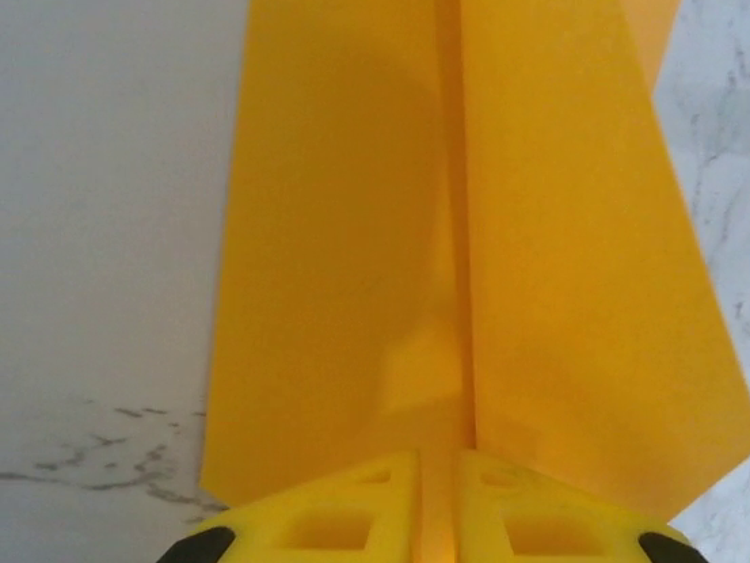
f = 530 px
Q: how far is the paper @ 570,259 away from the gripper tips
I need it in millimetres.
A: The distance separating the paper @ 570,259 from the fingertips is 45 mm.
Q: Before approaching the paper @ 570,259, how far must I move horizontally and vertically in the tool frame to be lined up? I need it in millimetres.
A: To center the paper @ 570,259 on the tool axis, the gripper moves 23 mm to the right and 35 mm up.
